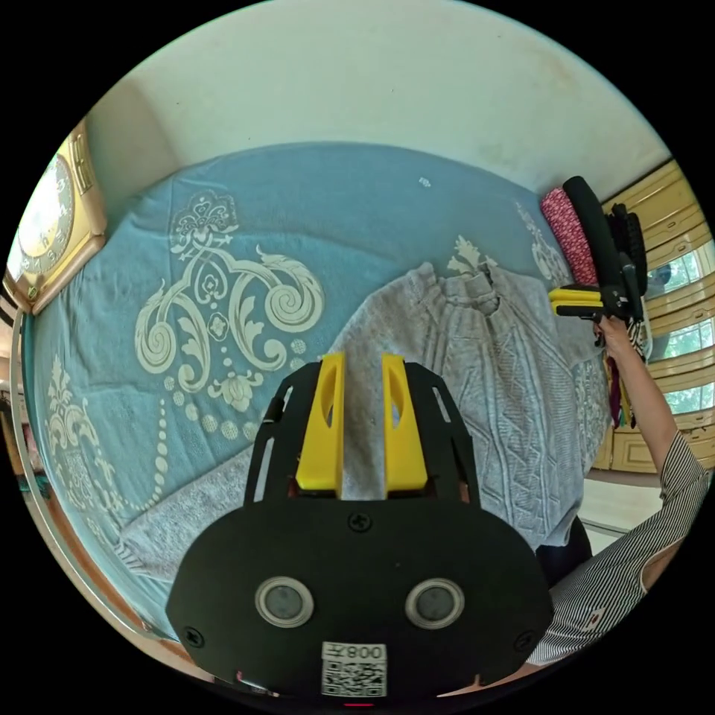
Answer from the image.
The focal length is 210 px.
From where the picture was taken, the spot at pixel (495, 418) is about 11.4 in away.
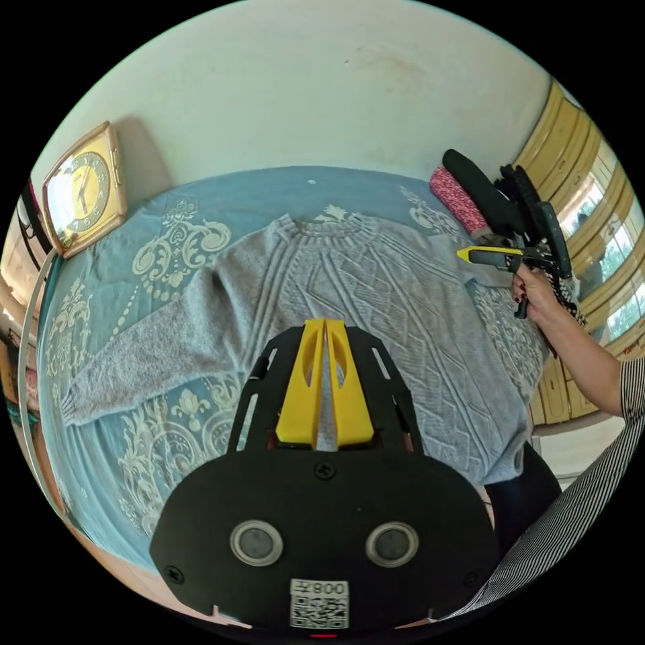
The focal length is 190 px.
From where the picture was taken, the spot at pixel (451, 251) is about 20.0 in away.
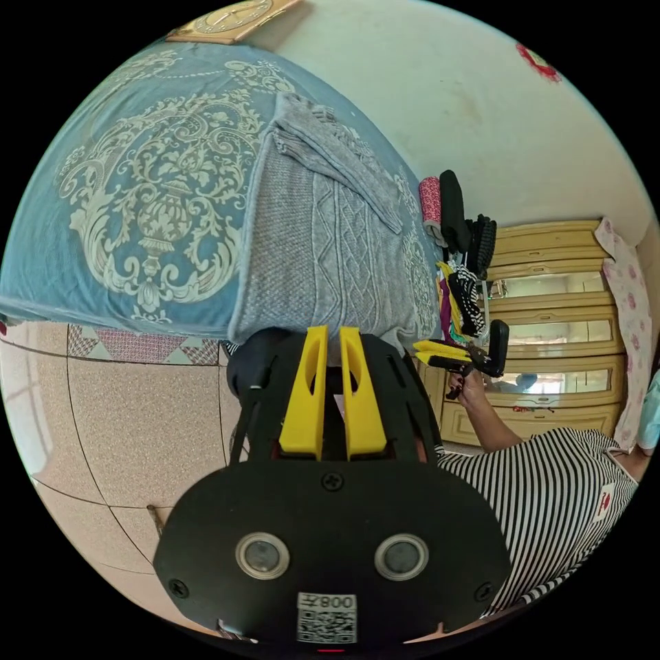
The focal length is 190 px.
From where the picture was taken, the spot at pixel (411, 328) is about 23.9 in away.
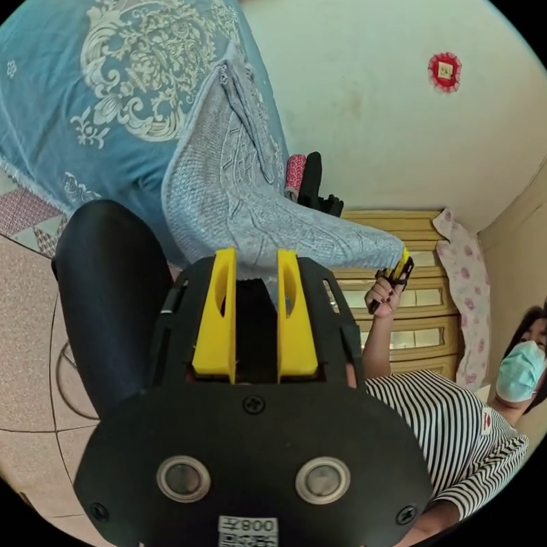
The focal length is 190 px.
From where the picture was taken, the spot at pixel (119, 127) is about 6.1 in away.
